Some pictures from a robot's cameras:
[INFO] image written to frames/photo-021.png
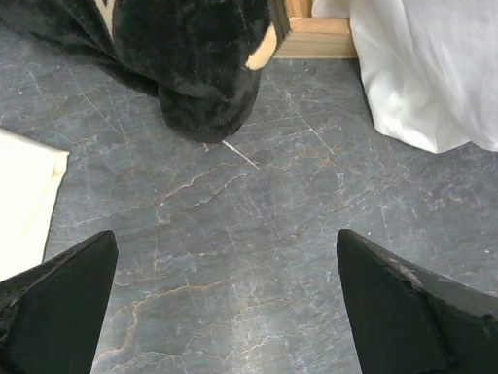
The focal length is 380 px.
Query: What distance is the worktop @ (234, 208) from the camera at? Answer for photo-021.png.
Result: 367 mm
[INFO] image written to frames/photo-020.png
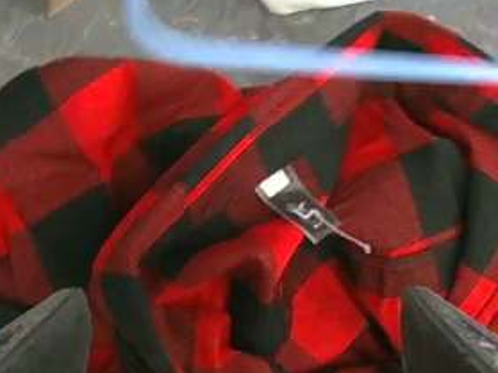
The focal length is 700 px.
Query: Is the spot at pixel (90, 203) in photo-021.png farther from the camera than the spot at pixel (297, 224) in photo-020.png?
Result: yes
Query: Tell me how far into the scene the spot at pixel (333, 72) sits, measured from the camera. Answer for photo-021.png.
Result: 434 mm
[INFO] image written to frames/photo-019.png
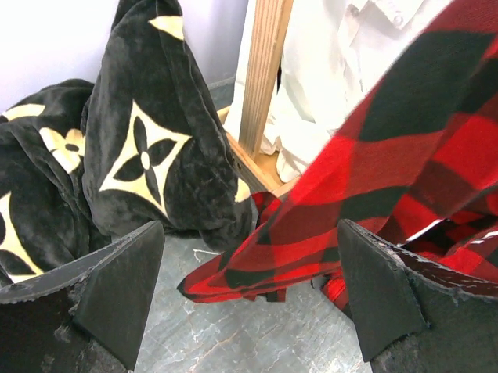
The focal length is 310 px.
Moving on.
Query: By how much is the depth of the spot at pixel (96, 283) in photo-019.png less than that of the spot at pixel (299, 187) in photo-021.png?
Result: 308 mm
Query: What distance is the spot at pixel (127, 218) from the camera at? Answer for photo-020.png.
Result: 275 mm
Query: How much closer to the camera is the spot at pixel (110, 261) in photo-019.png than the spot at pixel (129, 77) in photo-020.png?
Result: 204 mm
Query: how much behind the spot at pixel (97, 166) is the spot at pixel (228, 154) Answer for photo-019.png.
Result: 70 mm
